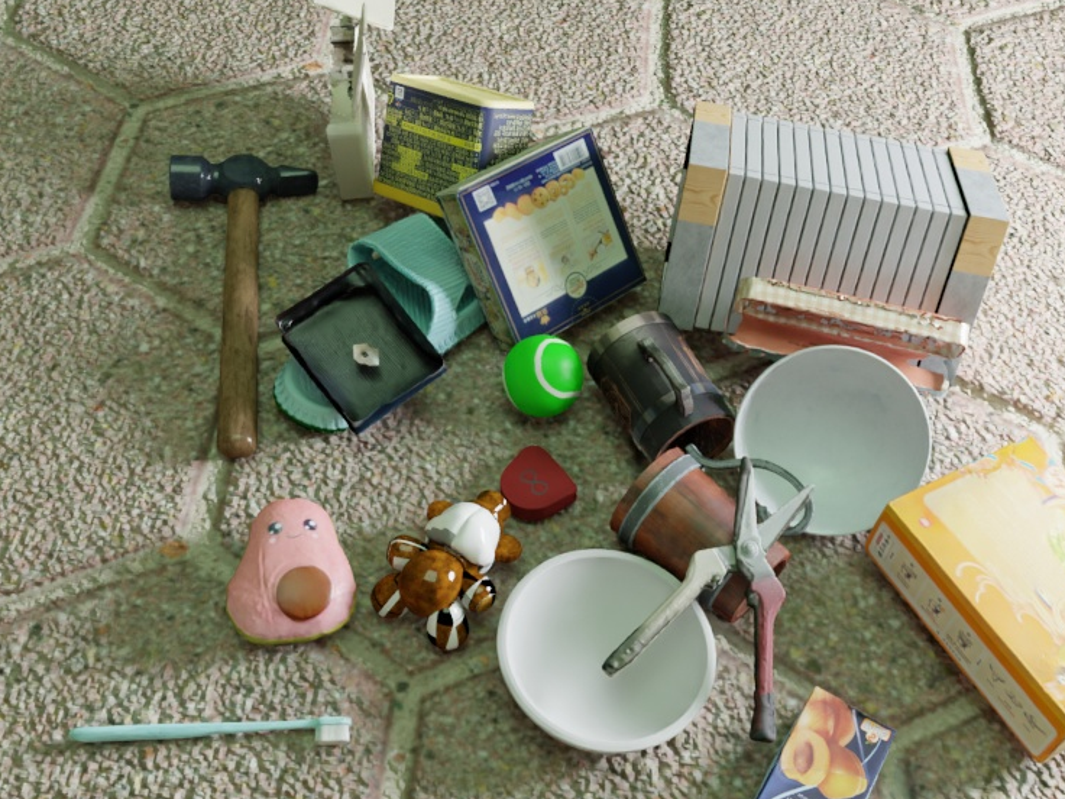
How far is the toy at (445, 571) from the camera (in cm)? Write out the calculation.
Edge pixels: (506, 499), (427, 637)
Actual size parallel to the image plane: about 11.4 cm
Apparent size = sqrt((506 - 427)^2 + (637 - 499)^2) = 159 px
Focal length: about 1330 px
Depth = focal length * actual size / apparent size = 1330 * 11.4 / 159 = 95.4 cm
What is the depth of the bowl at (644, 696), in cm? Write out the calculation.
Edge pixels: (497, 651), (717, 651)
Actual size parallel to the image plane: about 15.1 cm
Apparent size = 717 - 497 = 220 px
Depth = focal length * actual size / apparent size = 1330 * 15.1 / 220 = 91.3 cm
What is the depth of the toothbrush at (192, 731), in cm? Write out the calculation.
Edge pixels: (69, 731), (351, 729)
Actual size parallel to the image plane: about 18.4 cm
Apparent size = sqrt((351 - 69)^2 + (731 - 729)^2) = 282 px
Depth = focal length * actual size / apparent size = 1330 * 18.4 / 282 = 86.8 cm
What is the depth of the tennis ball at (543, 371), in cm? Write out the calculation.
Edge pixels: (543, 334), (543, 418)
Actual size parallel to the image plane: about 6.7 cm
Apparent size = 418 - 334 = 84 px
Depth = focal length * actual size / apparent size = 1330 * 6.7 / 84 = 106.1 cm
